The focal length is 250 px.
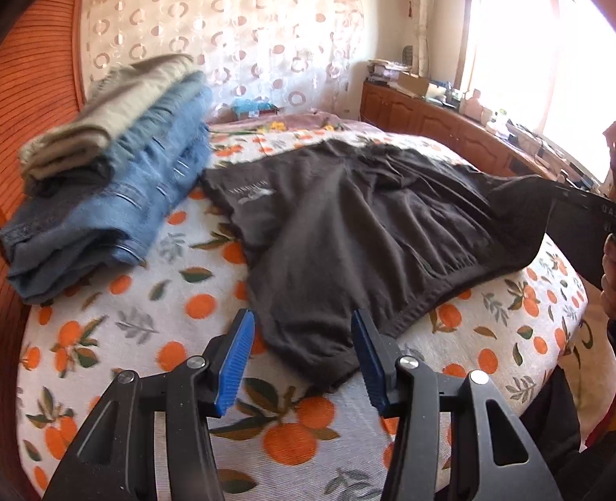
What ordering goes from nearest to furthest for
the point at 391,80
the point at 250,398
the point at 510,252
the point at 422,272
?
the point at 250,398
the point at 422,272
the point at 510,252
the point at 391,80

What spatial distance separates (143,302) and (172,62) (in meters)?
0.232

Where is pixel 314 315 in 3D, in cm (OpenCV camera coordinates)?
(0.4, 4.0, 14.7)

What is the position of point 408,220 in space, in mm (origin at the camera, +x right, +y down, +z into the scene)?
(95, -28, 218)

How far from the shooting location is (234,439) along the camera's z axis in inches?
3.73

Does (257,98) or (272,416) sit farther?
(257,98)

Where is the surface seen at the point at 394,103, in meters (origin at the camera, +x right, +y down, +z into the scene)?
(0.702, -1.181, 1.653)

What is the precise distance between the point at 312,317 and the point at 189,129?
0.750ft

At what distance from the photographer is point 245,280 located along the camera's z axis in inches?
6.55

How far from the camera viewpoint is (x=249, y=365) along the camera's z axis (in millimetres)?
126

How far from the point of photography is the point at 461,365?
13.0cm

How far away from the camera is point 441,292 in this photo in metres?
0.158

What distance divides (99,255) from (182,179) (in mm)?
120

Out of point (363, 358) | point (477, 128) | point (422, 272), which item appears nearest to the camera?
point (363, 358)

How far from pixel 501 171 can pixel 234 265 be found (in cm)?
150.7

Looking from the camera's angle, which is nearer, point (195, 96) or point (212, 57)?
point (195, 96)

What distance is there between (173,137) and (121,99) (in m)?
0.085

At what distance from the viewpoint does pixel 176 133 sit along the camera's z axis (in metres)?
0.194

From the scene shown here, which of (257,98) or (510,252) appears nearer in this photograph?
(510,252)

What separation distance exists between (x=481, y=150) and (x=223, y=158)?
1.478 meters

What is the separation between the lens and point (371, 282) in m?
0.170

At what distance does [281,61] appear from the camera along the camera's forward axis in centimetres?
154.8

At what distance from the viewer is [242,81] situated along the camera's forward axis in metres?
1.572
